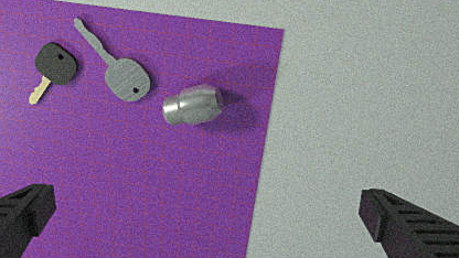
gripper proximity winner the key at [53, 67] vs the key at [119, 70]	The key at [119, 70].
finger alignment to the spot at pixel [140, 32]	Left by 4.2 centimeters, up by 2.9 centimeters.
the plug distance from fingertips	11.0 centimeters.
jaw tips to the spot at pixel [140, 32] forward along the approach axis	13.1 centimeters.
